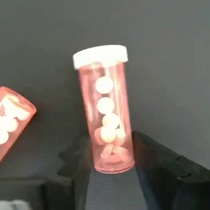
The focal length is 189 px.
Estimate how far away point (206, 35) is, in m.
0.12
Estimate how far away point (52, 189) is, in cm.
3.9
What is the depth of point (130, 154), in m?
0.10
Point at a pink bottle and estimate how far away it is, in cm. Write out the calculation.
Position in the image: (106, 111)
Edges: (98, 46), (116, 172)
Size in the image = √((116 − 98)² + (172 − 46)²) = 127 px
True size ≈ 6.4 cm
Distance from the camera = focal length × true size / size in the image = 189 × 6.4 / 127 = 9.5 cm
